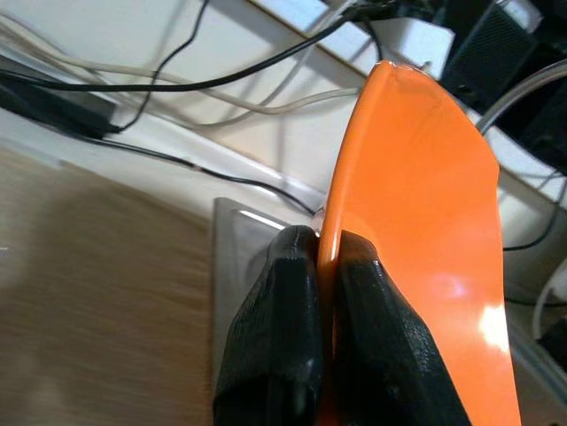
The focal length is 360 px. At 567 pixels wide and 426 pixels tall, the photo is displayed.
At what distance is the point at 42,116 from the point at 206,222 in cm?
19.1

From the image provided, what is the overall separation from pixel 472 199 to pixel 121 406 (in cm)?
21.0

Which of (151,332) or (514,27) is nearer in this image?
(151,332)

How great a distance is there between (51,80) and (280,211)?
29.4cm

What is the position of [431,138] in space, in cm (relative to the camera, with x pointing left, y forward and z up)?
(-6.1, 15.3, 3.2)

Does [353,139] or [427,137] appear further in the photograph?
[427,137]

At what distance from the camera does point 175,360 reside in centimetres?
21.6

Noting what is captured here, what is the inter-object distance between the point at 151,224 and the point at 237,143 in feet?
0.665

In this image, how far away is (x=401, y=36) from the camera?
0.393m

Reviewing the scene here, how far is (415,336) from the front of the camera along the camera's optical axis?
6.2cm

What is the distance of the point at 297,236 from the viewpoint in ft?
0.284

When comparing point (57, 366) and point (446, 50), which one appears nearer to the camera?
point (57, 366)

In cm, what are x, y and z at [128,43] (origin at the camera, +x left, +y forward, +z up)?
(17.4, 39.2, 18.7)

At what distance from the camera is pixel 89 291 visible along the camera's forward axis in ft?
0.738

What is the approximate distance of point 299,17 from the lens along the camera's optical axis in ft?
1.255

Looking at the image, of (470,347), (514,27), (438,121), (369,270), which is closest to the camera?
(369,270)

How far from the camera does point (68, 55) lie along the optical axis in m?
0.387

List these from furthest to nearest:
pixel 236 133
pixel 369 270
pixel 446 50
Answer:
pixel 236 133 > pixel 446 50 > pixel 369 270

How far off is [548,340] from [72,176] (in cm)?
70.3

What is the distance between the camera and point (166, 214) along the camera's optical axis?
0.341 meters

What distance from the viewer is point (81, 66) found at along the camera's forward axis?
381mm

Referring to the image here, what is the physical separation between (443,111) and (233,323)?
0.410ft

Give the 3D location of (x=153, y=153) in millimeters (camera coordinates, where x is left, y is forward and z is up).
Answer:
(154, 417, 69)
